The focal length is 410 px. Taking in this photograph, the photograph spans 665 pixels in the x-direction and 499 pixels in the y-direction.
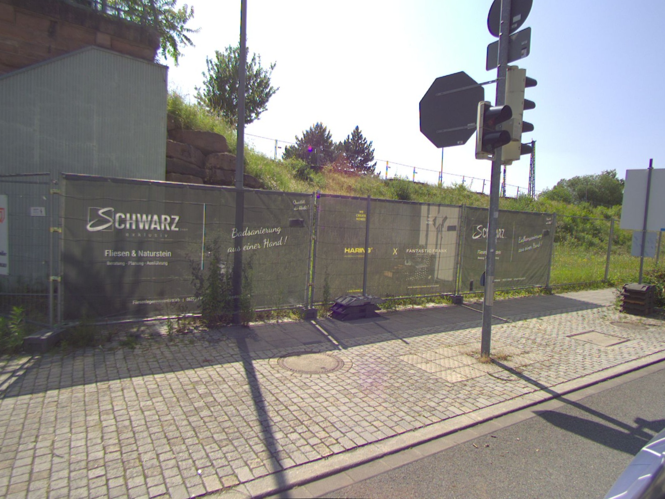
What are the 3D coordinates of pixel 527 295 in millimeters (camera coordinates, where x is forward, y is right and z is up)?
(9827, 4589, -1034)

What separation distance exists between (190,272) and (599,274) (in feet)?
39.7

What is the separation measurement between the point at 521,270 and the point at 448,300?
8.00ft

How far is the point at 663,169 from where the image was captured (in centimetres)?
823

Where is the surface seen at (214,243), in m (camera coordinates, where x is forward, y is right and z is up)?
(5.85, -1.69, 0.09)

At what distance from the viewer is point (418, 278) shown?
804 cm

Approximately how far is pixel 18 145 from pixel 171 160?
3082 millimetres

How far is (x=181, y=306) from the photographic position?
568 cm

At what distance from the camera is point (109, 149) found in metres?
8.44

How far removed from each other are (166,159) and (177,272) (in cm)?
513

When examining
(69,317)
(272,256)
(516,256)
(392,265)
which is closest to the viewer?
(69,317)

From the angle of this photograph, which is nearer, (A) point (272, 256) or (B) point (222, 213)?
(B) point (222, 213)

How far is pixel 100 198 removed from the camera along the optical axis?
504 centimetres

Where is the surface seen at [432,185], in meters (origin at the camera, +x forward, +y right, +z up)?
(36.59, 8.79, 5.42)

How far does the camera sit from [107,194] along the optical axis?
5.07m

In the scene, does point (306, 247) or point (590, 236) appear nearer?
point (306, 247)

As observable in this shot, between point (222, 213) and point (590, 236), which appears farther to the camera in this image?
point (590, 236)

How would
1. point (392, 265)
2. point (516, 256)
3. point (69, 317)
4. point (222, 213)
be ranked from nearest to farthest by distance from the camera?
point (69, 317), point (222, 213), point (392, 265), point (516, 256)

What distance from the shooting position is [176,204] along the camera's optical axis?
5.50m

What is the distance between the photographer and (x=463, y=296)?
862 cm

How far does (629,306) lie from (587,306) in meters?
0.71

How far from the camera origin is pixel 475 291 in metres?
8.97

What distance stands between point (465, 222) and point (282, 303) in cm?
419
